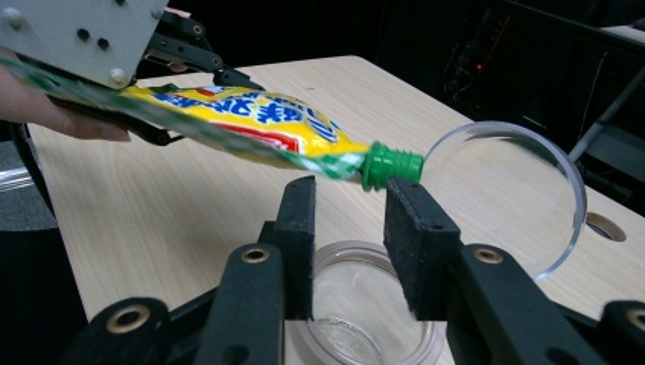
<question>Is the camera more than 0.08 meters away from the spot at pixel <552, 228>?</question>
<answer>Yes</answer>
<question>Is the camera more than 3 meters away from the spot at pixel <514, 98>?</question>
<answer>No</answer>
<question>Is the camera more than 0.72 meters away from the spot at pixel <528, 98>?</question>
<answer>Yes</answer>
